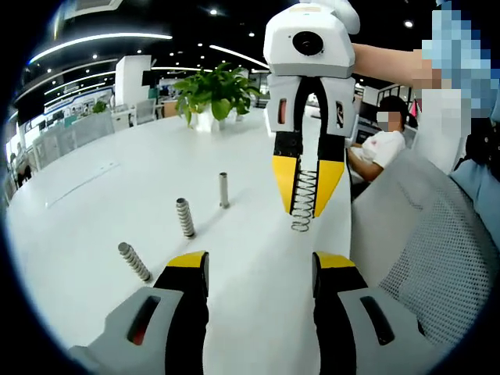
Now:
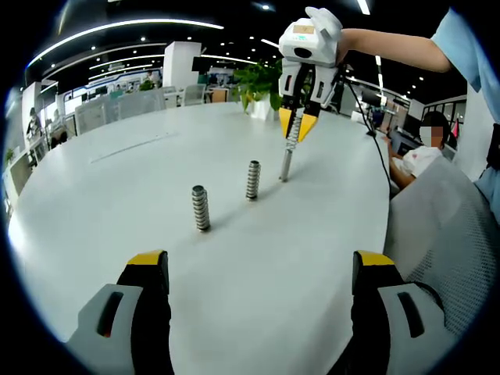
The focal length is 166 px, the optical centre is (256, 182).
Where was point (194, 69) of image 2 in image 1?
[144, 83]
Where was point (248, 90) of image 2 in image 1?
[190, 102]
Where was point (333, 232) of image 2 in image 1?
[284, 262]
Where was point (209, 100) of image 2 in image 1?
[161, 114]
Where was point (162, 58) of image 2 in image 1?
[113, 75]
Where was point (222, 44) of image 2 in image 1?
[171, 54]
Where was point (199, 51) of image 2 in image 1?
[149, 63]
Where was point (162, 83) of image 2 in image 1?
[115, 101]
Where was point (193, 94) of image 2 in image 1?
[145, 111]
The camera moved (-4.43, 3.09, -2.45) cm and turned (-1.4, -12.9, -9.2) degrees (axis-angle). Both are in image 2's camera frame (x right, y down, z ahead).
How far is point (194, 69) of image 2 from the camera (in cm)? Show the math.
In image 1: (144, 83)
Lens distortion: too large to triangulate
Estimated depth ≈ 285.9 cm
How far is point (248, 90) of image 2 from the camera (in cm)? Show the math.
In image 1: (190, 102)
Lens distortion: too large to triangulate
Estimated depth ≈ 63.9 cm
